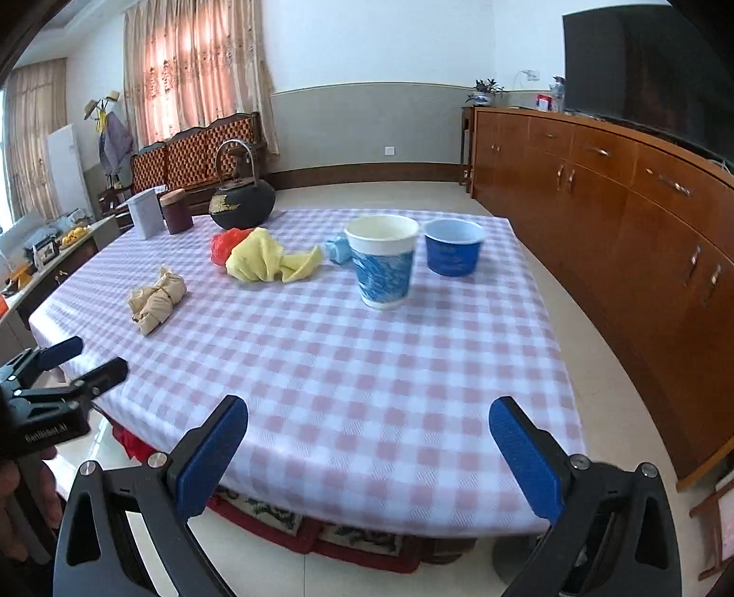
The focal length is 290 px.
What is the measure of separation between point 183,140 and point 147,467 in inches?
122.09

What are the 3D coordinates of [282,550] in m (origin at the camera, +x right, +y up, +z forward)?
(-0.176, -0.515, 0.410)

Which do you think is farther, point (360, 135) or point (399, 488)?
point (360, 135)

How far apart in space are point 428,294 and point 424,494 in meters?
0.222

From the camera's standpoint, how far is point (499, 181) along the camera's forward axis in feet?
5.371

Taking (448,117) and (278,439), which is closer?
(278,439)

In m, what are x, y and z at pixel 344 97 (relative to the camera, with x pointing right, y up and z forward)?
(-0.199, 1.786, 2.122)

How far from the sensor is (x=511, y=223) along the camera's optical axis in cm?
156.2

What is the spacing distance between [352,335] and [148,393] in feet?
0.734

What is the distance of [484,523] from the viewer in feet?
0.445

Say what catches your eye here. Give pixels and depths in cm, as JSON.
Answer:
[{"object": "table", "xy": [364, 390], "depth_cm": 22.5}]

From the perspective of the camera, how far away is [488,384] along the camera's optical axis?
21.8 centimetres

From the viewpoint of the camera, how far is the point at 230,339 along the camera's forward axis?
28.4 cm

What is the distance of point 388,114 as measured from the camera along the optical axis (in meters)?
2.218

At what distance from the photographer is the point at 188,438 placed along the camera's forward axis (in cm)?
7.1

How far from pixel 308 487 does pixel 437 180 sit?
2822mm

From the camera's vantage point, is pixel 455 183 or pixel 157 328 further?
pixel 455 183

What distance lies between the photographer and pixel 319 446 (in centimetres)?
18.4
